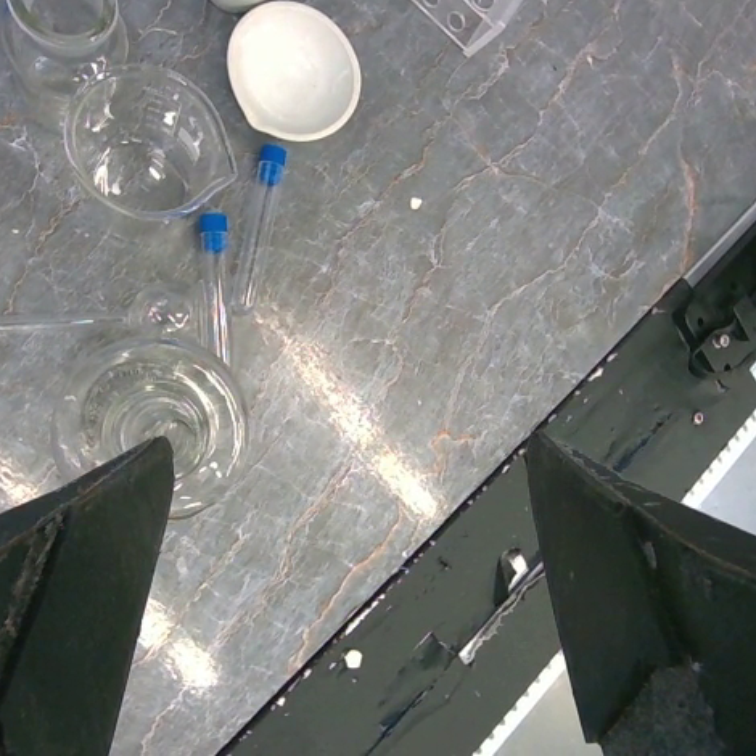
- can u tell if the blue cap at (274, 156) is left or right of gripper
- left
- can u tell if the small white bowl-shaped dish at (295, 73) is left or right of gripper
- left
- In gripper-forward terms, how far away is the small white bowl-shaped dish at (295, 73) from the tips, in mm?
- 227 millimetres
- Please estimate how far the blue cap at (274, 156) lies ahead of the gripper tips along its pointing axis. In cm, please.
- 19.7 centimetres
